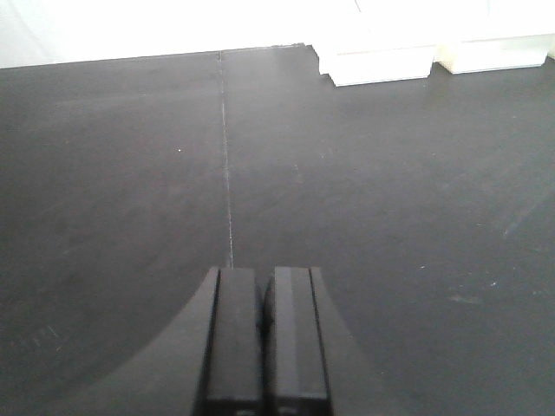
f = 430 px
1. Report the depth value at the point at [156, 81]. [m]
It's roughly 0.654 m from the lens.
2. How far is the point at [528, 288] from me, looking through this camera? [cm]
Approximately 28.5 cm.
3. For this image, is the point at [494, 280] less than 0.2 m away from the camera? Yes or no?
no
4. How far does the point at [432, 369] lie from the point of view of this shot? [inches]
It's about 9.5 in away.
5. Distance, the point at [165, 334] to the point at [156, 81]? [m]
Just about 0.619 m.
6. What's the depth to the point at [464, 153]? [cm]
Somewhere near 42.6 cm.
